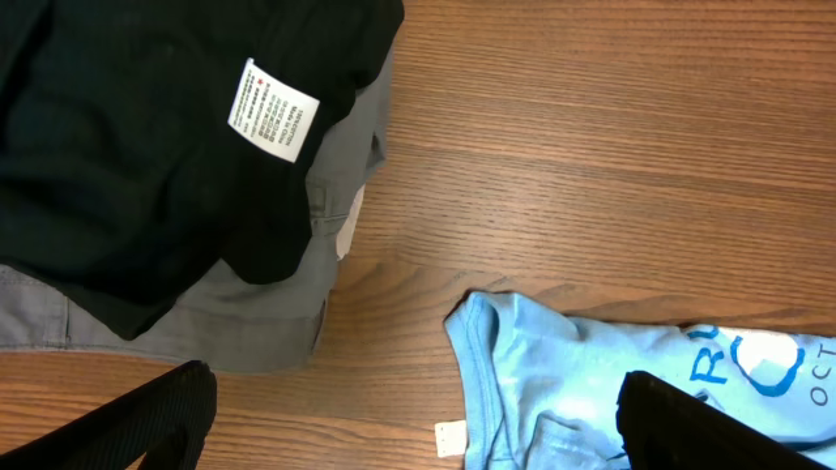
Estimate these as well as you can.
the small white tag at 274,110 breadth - 3 centimeters
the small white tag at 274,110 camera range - 15 centimeters
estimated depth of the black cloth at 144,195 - 17 centimeters
